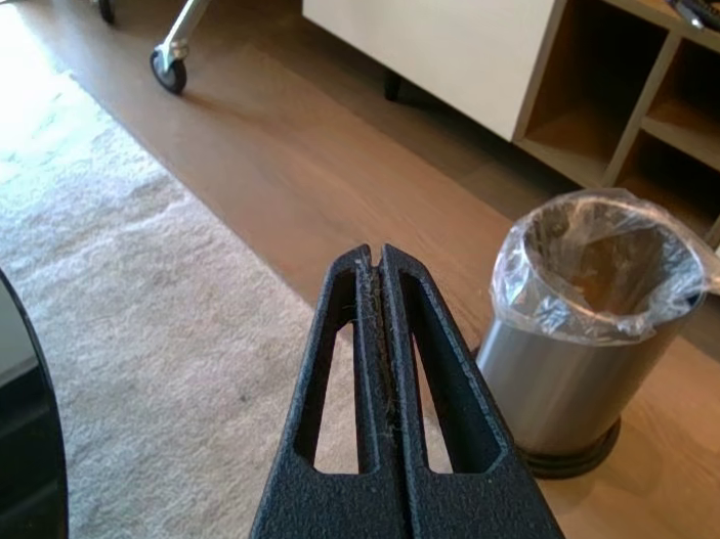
is point column 572, row 133 more distant from the lens than point column 112, row 78
True or false?
False
Where along the depth axis is point column 17, row 132, counting from the camera in m?
Approximately 1.33 m.
Tell me how far into the scene point column 543, row 158 sits, measured from the camera. Use m.
1.21 m or so.
Is point column 30, row 43 less than 0.9 m out from the lens? True or false?
False
